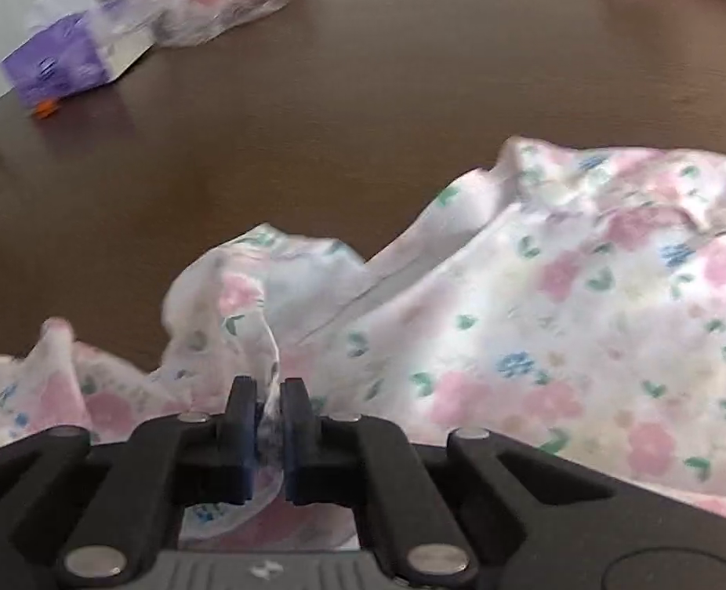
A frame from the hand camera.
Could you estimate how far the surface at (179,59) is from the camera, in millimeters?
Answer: 508 millimeters
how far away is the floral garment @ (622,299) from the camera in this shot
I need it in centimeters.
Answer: 16.5 centimeters
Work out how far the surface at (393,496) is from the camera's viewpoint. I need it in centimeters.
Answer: 7.3 centimeters
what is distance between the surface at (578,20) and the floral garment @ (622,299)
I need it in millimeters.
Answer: 265 millimeters
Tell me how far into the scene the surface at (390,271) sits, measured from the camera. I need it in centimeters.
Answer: 18.7 centimeters
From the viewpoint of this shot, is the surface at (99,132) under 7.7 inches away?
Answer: No
